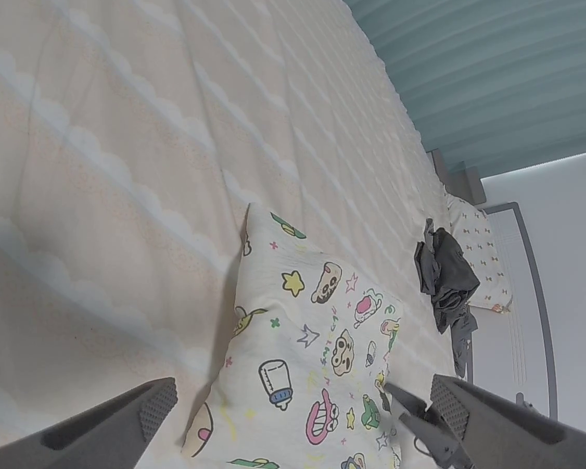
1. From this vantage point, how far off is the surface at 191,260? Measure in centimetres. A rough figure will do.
19 cm
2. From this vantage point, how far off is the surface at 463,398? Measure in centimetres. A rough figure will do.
7 cm
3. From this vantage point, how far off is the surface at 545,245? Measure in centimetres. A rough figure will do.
122 cm
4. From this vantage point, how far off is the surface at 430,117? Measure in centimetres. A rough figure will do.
150 cm
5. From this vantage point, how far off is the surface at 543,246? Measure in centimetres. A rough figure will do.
122 cm
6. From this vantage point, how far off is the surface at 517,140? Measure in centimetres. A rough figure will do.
143 cm
